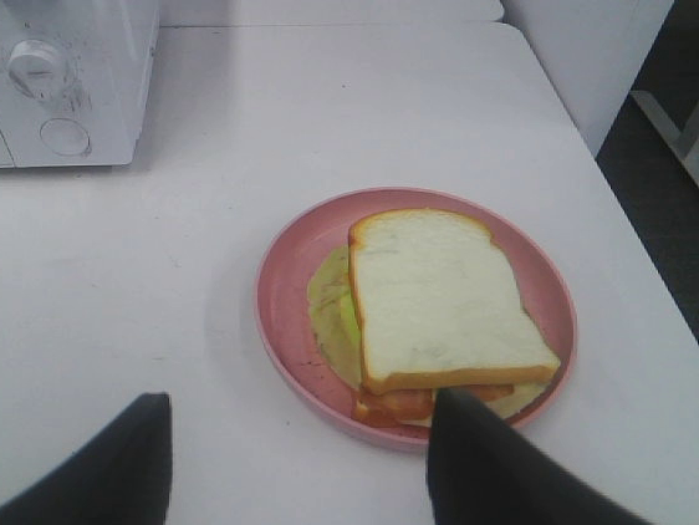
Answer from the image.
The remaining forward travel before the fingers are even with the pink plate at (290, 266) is 31.6 cm.
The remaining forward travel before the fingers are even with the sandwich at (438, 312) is 23.5 cm.
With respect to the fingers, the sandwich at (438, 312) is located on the right.
